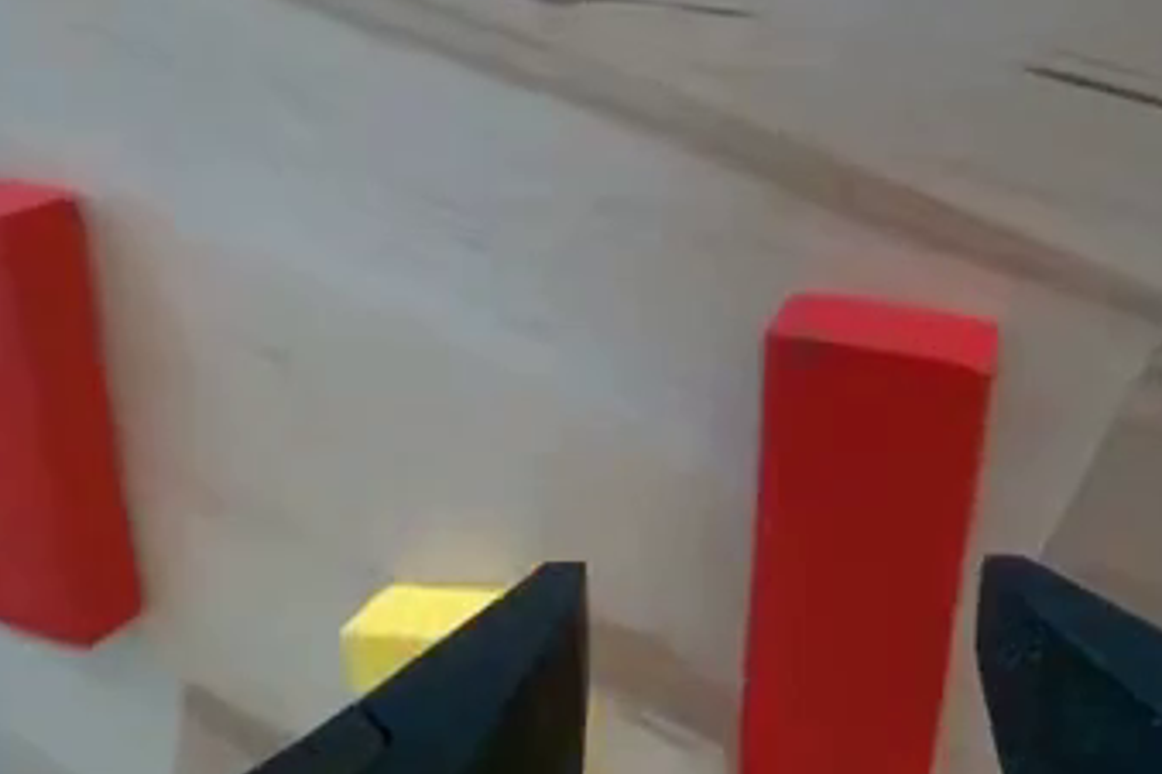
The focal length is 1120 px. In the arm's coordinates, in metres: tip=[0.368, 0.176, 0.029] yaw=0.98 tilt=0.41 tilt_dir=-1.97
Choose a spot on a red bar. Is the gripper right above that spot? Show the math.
Red bar: at (855, 590)
Where the gripper would land: (864, 492)
Offset right in the picture: about -0.001 m
Offset up in the picture: about -0.014 m
Picture right, in the arm's axes = (cos(yaw), sin(yaw)) = (cos(0.98), sin(0.98)) = (0.557, 0.830)
Picture up, in the arm's axes = (-sin(yaw), cos(yaw)) = (-0.830, 0.557)
Move = offset right * picture right + offset up * picture up = -0.001 * (0.557, 0.830) + (-0.014) * (-0.830, 0.557) = (0.011, -0.009) m
New position = tip + move = (0.368, 0.176) + (0.011, -0.009) = (0.379, 0.167) m
Length of the move = sqrt(0.011^2 + (-0.009)^2) = 0.014 m
Lined up (within 0.02 m)? 0.014 < 0.02, so yes
